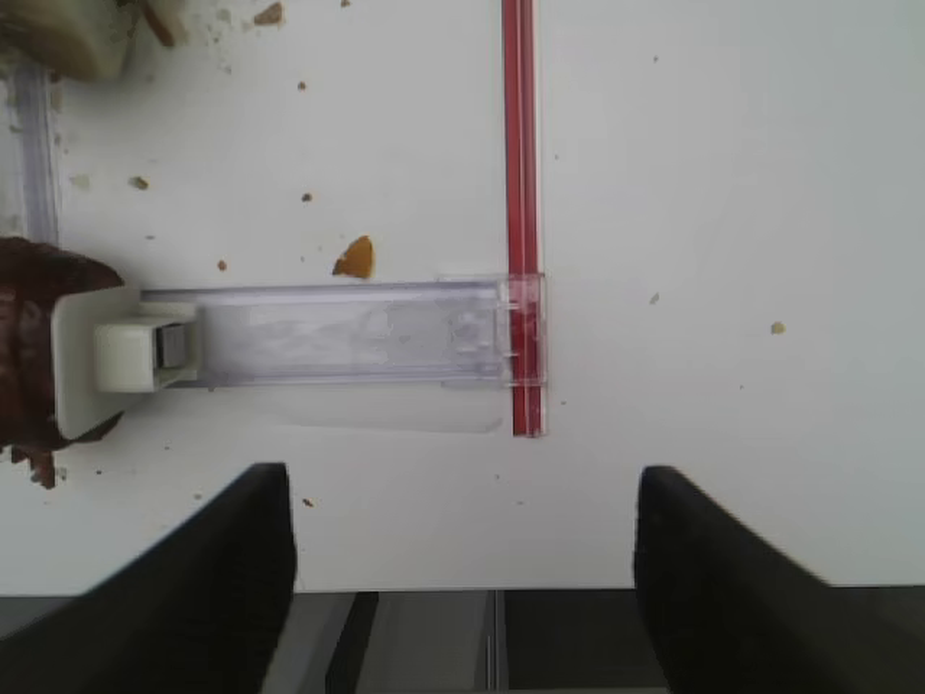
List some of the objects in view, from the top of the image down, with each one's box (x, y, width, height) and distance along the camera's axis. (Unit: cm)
red strip: [503, 0, 40, 437], 23.6 cm
clear plastic strip: [13, 61, 46, 185], 23.9 cm
brown crumb: [49, 85, 15, 29], 23.9 cm
brown crumb: [332, 236, 44, 43], 24.2 cm
brown chocolate-like object: [0, 239, 124, 250], 19.4 cm
clear plastic strip: [143, 279, 367, 108], 24.5 cm
white plastic block: [94, 315, 104, 78], 20.2 cm
brown crumb: [10, 447, 46, 42], 22.0 cm

